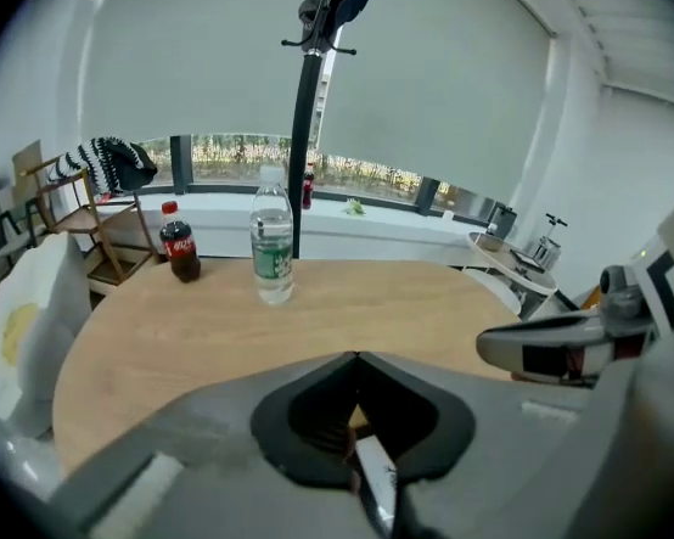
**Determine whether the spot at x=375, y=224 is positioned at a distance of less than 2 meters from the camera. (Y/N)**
Y.

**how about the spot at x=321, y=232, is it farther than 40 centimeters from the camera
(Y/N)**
Y.

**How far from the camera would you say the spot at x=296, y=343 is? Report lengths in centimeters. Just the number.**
26.3

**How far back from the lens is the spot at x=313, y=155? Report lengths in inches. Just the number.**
37.6

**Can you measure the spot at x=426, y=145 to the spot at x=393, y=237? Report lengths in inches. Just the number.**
23.6

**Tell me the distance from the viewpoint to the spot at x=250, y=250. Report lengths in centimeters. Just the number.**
94.2

